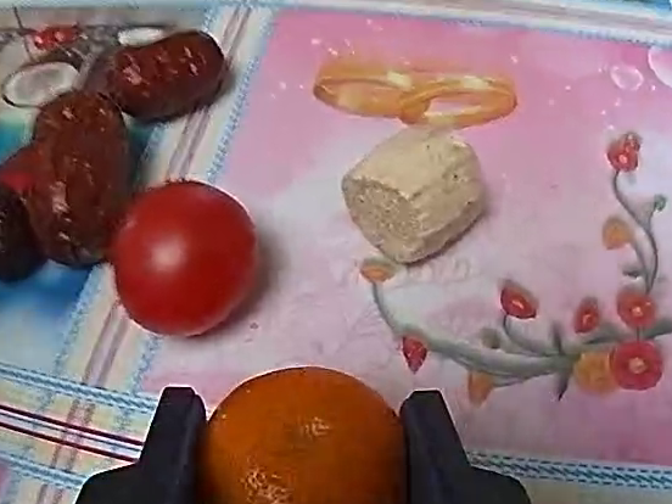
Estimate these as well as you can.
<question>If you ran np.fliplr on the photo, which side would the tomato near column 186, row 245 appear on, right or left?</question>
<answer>right</answer>
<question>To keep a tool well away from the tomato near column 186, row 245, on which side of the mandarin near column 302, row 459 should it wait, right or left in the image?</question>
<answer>right</answer>
